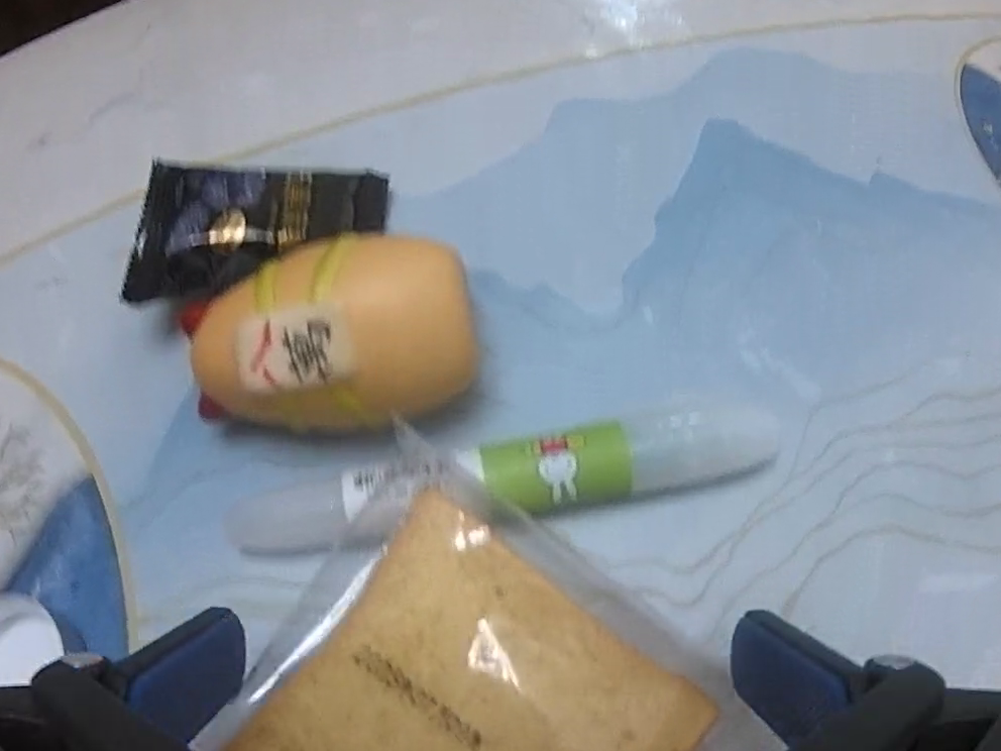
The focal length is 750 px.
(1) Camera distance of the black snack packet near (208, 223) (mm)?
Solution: Maybe 198 millimetres.
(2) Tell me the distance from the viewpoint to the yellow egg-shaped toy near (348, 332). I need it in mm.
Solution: Somewhere near 163 millimetres.
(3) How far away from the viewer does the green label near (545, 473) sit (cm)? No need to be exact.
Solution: About 18 centimetres from the camera.
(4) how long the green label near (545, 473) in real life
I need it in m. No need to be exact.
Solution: Best guess, 0.04 metres.
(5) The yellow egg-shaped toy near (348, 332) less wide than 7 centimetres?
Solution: Yes.
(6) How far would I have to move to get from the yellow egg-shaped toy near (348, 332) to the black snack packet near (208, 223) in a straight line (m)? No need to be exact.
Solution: Looks like 0.07 metres.
